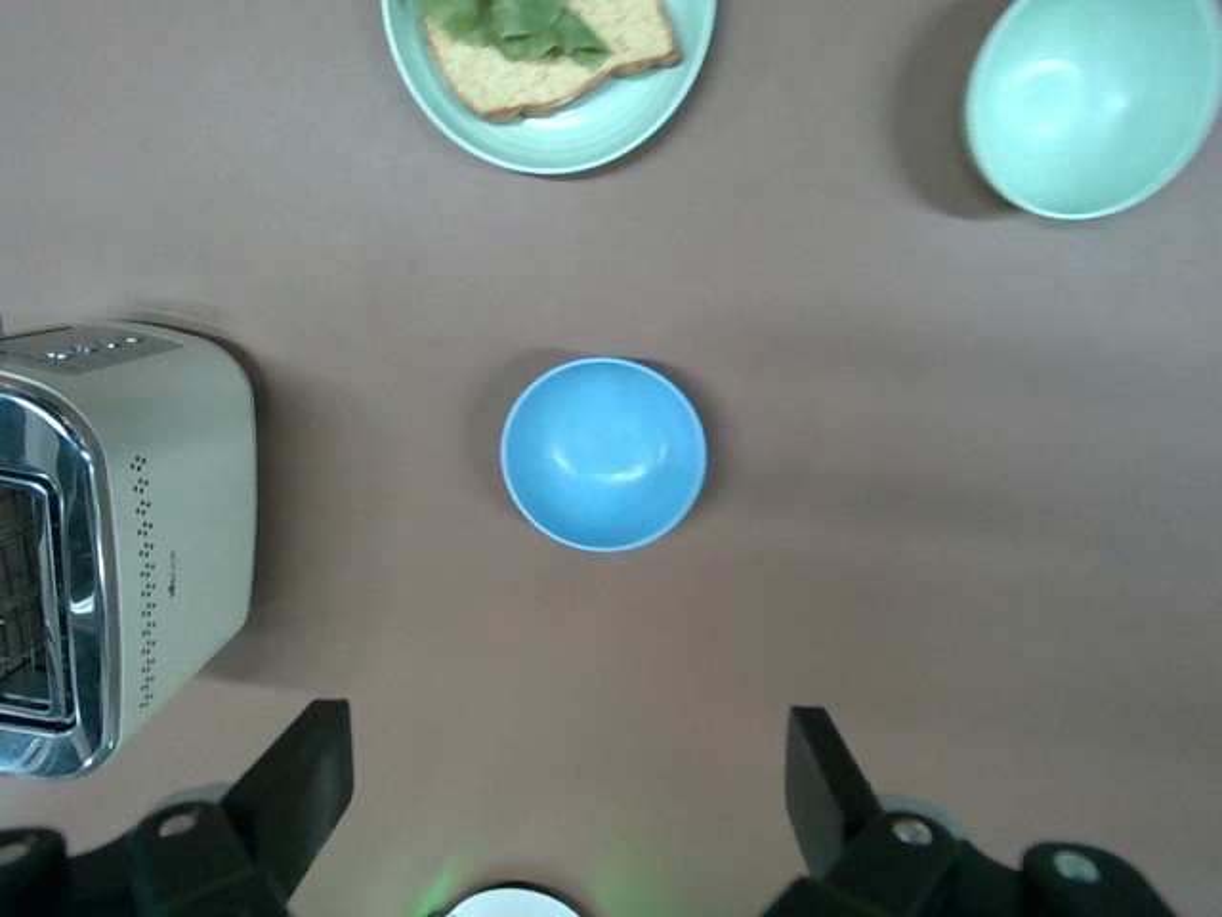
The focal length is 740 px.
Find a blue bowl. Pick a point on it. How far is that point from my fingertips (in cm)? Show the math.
Where the fingertips would meet: at (570, 746), depth ≈ 16.4 cm
Blue bowl: at (604, 453), depth ≈ 54.1 cm
Ahead = object depth - fingertip depth = 54.1 - 16.4 = 37.7 cm
Right of the fingertips ≈ 0.1 cm
Down from the fingertips ≈ -7.2 cm
Straight-line distance = √(ahead² + right² + down²) = √(37.7² + 0.1² + (-7.2)²) = 38.4 cm
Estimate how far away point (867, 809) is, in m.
0.115
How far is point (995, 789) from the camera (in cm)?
61.8
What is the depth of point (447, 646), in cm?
60.3
